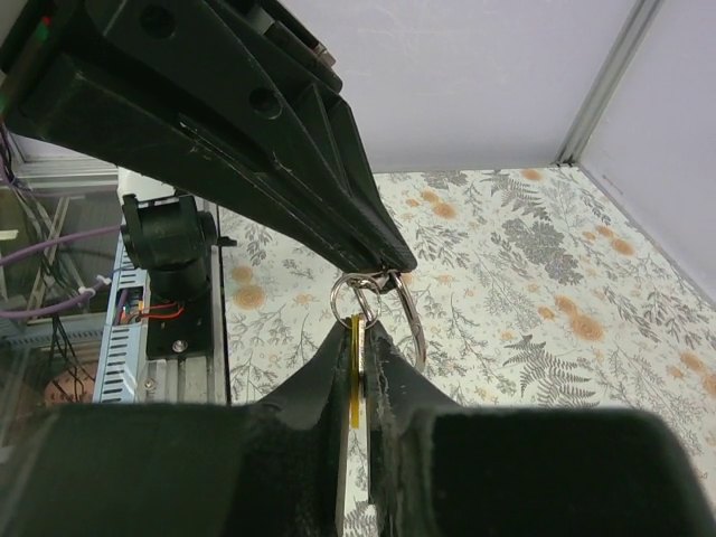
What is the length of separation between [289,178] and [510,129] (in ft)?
2.723

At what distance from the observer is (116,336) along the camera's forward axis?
49.1 centimetres

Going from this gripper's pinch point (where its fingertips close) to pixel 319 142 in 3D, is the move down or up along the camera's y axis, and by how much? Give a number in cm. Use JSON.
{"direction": "up", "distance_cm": 6.6}

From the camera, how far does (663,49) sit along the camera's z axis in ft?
2.358

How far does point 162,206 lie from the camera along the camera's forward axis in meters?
0.425

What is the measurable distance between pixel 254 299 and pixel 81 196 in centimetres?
35.6

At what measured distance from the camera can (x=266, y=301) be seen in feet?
1.812

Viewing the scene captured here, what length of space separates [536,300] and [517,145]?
41.9 centimetres

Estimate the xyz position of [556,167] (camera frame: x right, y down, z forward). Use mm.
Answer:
(390, -213, 873)

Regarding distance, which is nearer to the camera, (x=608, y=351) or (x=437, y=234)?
(x=608, y=351)

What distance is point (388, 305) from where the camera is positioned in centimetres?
57.3

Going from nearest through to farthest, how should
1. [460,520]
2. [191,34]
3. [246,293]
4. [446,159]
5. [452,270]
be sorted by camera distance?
[460,520] → [191,34] → [246,293] → [452,270] → [446,159]

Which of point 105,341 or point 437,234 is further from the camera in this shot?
point 437,234

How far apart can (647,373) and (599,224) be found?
0.301 metres

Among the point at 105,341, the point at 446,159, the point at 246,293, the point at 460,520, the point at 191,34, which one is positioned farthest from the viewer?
the point at 446,159

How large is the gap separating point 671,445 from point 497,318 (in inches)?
22.54

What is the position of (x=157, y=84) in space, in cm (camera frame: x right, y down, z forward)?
(-5.5, -5.1, 11.7)

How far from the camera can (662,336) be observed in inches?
23.59

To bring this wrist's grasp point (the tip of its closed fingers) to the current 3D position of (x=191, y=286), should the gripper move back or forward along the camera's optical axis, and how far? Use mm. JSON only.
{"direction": "forward", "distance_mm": 360}

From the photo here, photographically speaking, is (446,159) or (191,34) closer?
(191,34)

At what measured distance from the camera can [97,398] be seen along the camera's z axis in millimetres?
441

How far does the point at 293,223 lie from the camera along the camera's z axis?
146 mm

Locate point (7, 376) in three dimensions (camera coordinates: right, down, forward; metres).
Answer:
(-0.420, 0.122, 0.512)

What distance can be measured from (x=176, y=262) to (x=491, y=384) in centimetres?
37.9

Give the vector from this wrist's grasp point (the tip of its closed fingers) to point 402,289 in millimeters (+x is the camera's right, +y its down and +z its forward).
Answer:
(16, -13, 16)

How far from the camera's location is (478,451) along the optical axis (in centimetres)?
3.2

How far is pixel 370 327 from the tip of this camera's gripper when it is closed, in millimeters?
15
